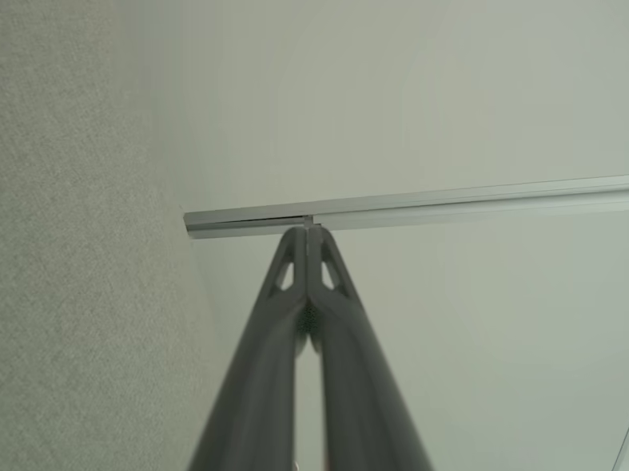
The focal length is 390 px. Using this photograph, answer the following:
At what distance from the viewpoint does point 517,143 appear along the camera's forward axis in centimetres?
67.1

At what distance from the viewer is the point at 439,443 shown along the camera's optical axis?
3.521ft

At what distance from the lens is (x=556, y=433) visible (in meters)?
1.03

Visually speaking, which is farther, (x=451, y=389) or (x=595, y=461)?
(x=595, y=461)

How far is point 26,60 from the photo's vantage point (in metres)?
0.21

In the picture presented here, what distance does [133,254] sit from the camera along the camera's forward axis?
309 millimetres

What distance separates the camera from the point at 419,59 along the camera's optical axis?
2.000 feet

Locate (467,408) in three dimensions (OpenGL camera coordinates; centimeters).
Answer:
(38.4, -43.2, -100.2)

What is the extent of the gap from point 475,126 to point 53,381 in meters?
0.66

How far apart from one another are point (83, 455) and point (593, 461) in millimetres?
1331

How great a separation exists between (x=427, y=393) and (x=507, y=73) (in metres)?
0.75

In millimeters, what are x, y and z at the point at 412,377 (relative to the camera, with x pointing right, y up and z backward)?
(232, -336, -954)

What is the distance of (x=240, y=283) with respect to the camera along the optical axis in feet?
2.78

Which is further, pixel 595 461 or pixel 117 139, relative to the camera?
pixel 595 461

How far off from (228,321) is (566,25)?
2.765 feet

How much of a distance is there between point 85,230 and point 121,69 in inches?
5.89

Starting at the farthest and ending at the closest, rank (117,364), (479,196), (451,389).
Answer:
(451,389), (479,196), (117,364)

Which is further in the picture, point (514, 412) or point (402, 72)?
point (514, 412)

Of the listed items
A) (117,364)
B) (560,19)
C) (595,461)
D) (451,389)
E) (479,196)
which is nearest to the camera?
(117,364)

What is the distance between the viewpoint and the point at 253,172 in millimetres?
718

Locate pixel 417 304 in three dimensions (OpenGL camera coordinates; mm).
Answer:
(221, -147, -853)

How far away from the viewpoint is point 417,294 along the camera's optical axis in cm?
84.0

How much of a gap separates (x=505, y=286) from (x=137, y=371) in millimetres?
739
